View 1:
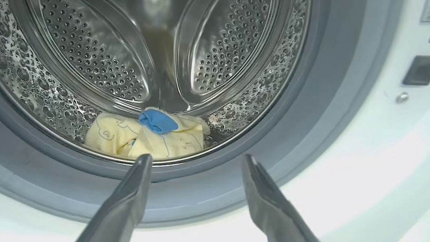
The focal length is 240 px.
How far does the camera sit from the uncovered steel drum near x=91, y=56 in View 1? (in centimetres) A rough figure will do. Roughly 45 cm from the viewpoint.
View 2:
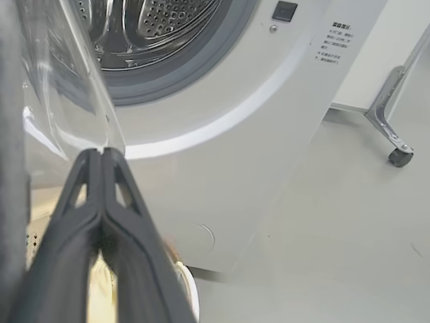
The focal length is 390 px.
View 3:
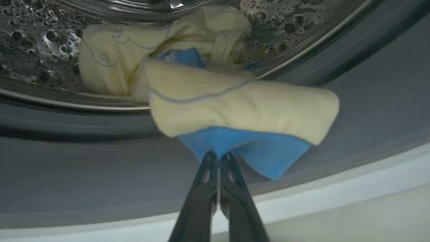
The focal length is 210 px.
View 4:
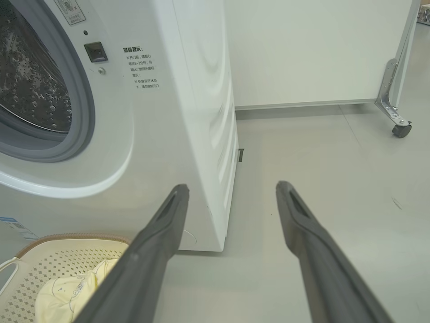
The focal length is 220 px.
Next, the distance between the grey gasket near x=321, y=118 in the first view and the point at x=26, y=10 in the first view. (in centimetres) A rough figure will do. Best guess: 50 cm.
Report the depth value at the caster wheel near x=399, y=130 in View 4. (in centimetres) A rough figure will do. The caster wheel near x=399, y=130 in View 4 sits about 74 cm away.
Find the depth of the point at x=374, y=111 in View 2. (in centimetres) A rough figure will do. 135 cm or so.
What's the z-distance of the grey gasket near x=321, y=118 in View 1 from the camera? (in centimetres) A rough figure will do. Around 18 cm.
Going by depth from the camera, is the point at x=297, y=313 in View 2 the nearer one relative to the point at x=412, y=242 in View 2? yes
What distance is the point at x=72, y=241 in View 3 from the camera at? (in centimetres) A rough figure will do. Approximately 18 cm.
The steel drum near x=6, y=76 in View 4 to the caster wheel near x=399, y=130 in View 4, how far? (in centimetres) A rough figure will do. Somewhere around 115 cm.
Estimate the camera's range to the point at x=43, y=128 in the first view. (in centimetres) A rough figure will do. Roughly 24 cm.
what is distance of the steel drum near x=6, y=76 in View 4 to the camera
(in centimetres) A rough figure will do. Its depth is about 51 cm.
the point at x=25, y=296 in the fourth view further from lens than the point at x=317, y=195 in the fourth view no
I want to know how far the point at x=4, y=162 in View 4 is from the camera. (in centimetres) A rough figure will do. Around 45 cm.
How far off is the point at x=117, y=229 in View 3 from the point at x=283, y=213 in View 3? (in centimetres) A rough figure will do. Straight line: 16 cm.
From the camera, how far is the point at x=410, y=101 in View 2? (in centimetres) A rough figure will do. 173 cm.
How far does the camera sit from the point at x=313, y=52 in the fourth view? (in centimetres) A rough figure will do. About 78 cm.
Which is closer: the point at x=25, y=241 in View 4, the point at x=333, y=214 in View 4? The point at x=333, y=214 in View 4.
